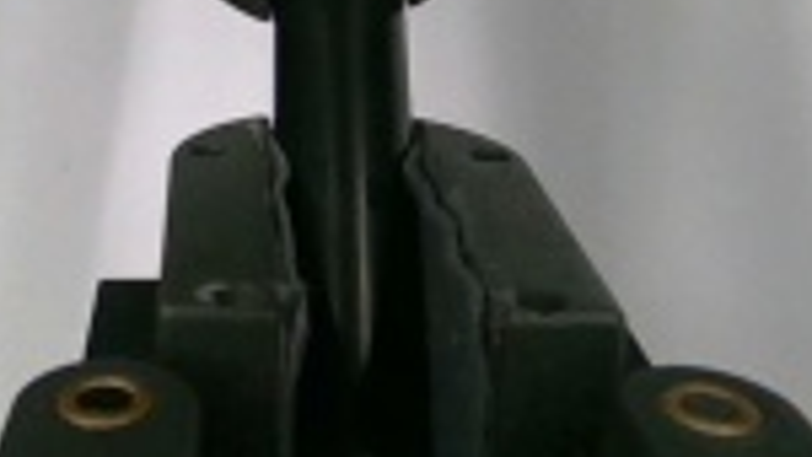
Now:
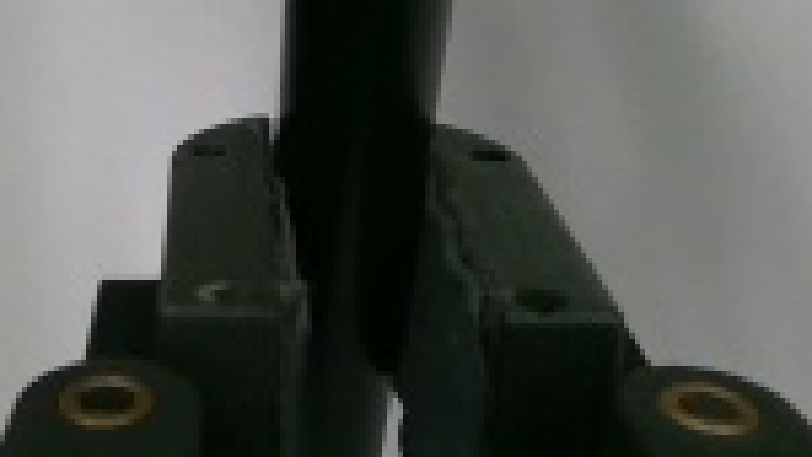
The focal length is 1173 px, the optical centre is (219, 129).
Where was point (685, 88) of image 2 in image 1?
[763, 117]
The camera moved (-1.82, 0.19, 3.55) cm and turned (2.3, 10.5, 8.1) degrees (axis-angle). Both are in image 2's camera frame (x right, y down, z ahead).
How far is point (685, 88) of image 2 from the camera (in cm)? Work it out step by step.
Same point in image 1: (763, 117)
Lens distortion: small
With the camera's turn undone = (763, 117) rotated by (-2.3, -10.5, -8.1) degrees = (517, 106)
Disparity in x = 517 − 685 = -168 px
Pixels from centre = 517 − 219 = 298 px
Depth = (focal length × move right − pixels from centre × move ahead) ÷ disparity = (1173 × (-1.82) − 298 × 3.55) ÷ (-168) = (-2134.86 − 1057.9) ÷ (-168) = -3192.76 ÷ (-168) = 19.0 cm
